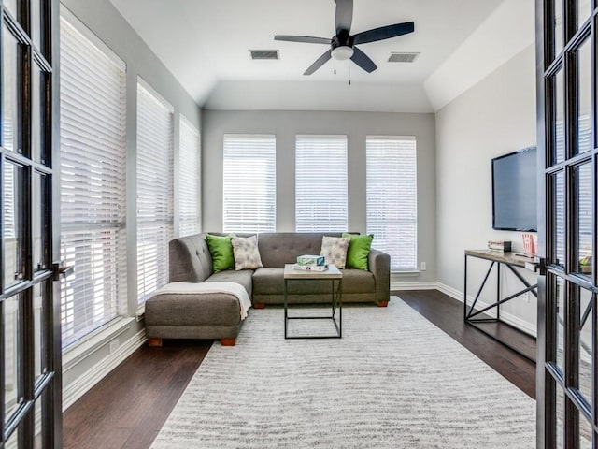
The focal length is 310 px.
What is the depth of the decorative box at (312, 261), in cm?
323.0
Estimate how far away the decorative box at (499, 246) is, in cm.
319.1
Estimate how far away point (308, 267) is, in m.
3.135
